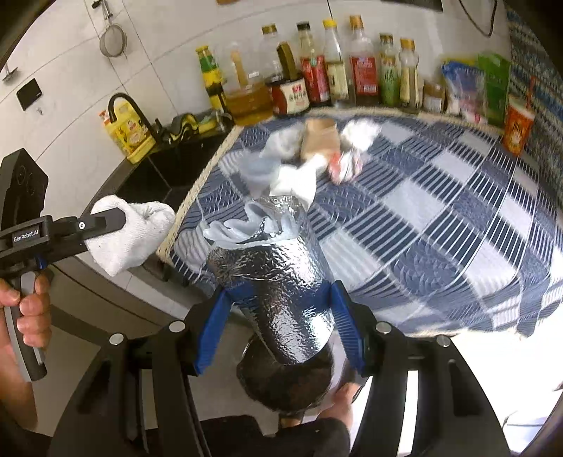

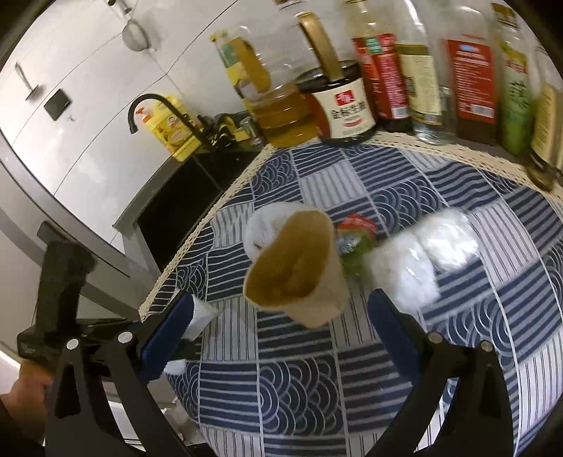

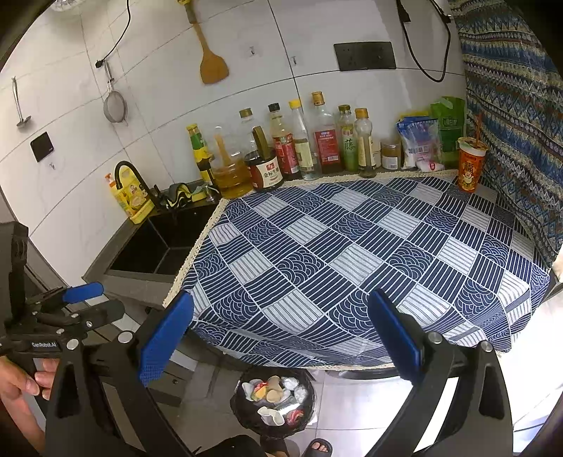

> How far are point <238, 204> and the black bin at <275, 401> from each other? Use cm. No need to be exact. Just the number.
63
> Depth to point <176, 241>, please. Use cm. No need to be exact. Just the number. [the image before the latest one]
72
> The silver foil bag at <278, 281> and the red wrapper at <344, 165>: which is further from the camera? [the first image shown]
red wrapper
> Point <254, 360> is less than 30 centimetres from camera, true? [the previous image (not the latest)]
yes
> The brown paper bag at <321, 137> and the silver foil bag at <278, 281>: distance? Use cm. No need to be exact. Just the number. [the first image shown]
25
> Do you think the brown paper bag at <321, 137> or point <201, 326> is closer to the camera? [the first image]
point <201, 326>
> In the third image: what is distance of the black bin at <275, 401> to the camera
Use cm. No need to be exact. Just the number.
52
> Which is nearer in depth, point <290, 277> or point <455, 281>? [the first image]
point <290, 277>
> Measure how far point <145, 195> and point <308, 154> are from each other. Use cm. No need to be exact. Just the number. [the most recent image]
72
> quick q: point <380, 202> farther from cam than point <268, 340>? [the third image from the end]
yes
